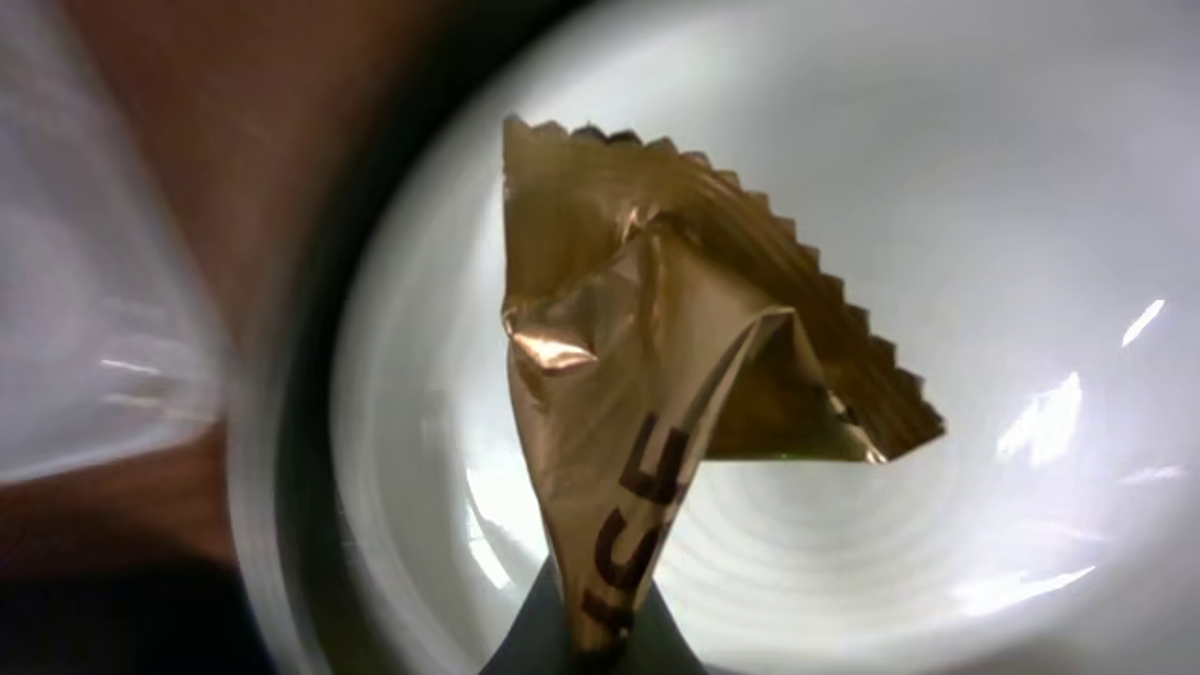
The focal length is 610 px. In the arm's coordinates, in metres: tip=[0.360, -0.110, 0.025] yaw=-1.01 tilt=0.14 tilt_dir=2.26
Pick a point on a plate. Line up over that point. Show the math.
Plate: pixel (964, 134)
Going straight down, the gripper lands at: (619, 431)
Error right in the picture ~ 0.051 m
Error up in the picture ~ 0.060 m
Picture right, in the arm's axes = (cos(yaw), sin(yaw)) = (cos(-1.01), sin(-1.01)) = (0.532, -0.847)
Picture up, in the arm's axes = (-sin(yaw), cos(yaw)) = (0.847, 0.532)
Move = error right * picture right + error up * picture up = 0.051 * (0.532, -0.847) + 0.060 * (0.847, 0.532) = (0.078, -0.011) m
Target = tip + move = (0.360, -0.110) + (0.078, -0.011) = (0.438, -0.121) m
Distance to move = sqrt(0.078**2 + (-0.011)**2) = 0.079 m
Lined up to begin with (within 0.02 m)? 0.079 >= 0.02, so no
